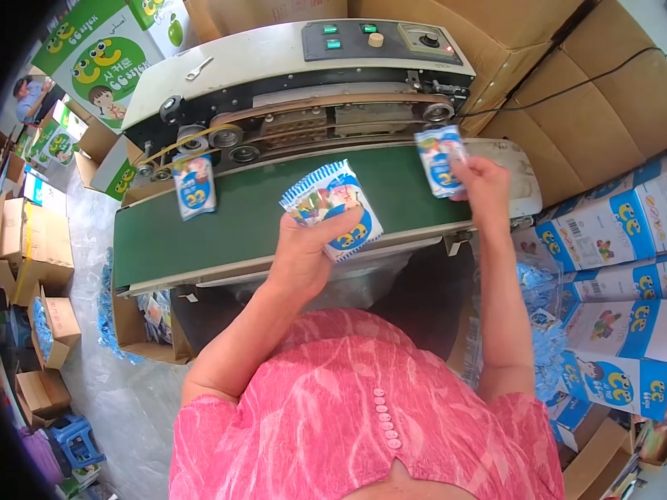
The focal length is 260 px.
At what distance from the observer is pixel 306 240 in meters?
0.250

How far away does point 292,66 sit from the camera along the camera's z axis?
0.857ft

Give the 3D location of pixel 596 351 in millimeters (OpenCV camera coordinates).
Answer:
(752, 305, 395)

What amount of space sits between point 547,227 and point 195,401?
3.567 ft

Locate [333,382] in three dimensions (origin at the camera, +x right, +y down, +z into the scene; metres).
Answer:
(-0.004, 0.138, 0.243)

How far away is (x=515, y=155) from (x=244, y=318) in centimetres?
52.5

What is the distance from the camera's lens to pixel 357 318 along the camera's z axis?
1.223 ft

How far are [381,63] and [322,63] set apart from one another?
0.077 metres

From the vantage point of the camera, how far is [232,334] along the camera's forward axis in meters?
0.273

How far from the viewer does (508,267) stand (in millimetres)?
269

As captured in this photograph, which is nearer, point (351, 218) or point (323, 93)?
point (351, 218)

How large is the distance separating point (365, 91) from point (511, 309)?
34.9 centimetres

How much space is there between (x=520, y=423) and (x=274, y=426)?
9.76 inches

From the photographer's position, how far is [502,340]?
266mm

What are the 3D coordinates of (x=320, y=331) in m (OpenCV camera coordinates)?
(-0.020, 0.112, 0.345)

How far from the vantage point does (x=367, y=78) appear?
293 millimetres

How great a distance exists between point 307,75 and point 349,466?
0.411m

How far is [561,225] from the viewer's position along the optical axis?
61.8cm

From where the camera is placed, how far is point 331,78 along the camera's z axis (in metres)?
0.285
